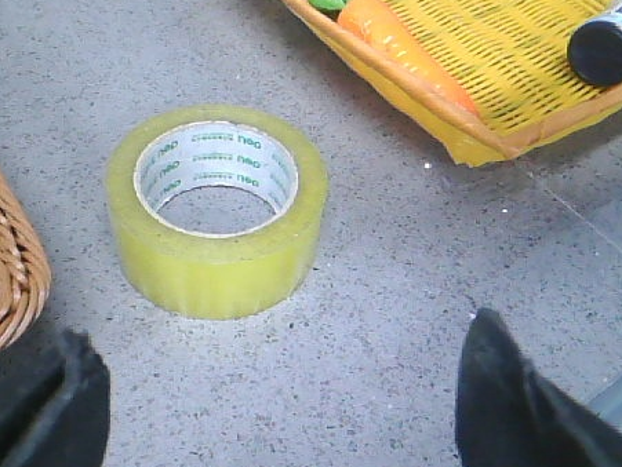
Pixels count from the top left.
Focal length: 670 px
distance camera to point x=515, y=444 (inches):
3.7
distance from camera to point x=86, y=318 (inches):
13.1
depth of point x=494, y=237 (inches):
15.5
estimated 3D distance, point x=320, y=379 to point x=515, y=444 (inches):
9.2
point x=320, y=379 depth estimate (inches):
12.8
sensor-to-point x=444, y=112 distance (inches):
14.1
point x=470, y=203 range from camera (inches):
16.1
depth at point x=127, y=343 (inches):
12.9
